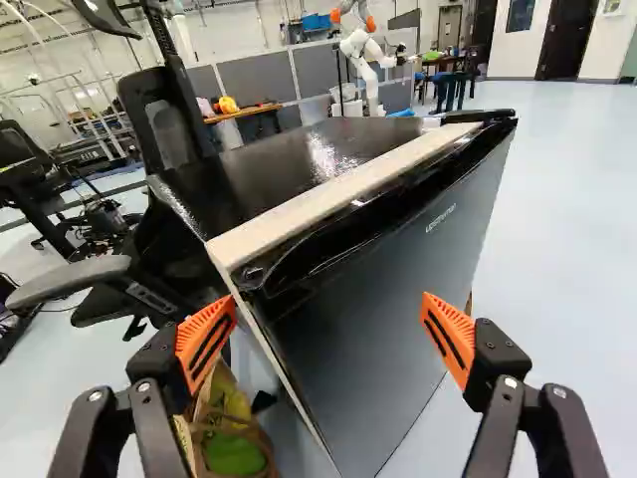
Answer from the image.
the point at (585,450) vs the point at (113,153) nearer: point at (585,450)
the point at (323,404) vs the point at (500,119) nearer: point at (323,404)
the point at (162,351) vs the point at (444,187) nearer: point at (162,351)
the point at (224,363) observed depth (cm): 68.2
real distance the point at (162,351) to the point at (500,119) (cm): 47.1
